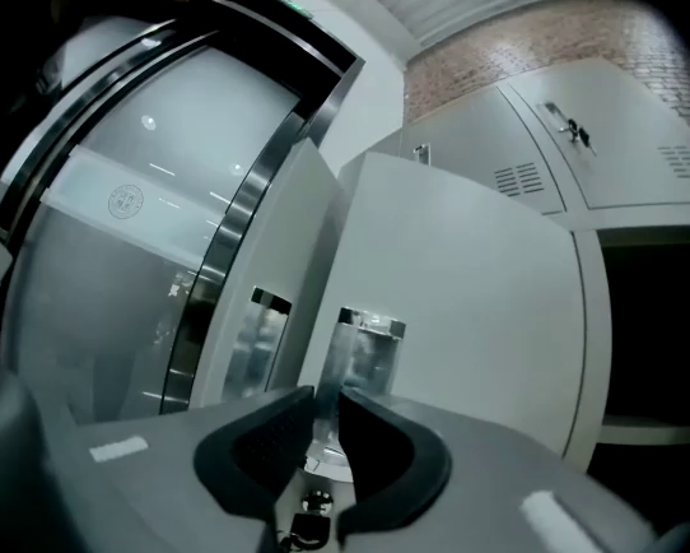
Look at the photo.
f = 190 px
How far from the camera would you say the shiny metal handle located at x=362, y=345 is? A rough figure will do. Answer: 5 in
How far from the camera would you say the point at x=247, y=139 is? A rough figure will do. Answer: 28 in
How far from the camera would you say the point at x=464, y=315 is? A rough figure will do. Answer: 5 in
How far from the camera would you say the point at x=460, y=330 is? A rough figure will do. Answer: 5 in
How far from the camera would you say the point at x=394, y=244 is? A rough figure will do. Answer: 6 in
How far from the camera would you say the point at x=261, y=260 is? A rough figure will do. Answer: 5 in
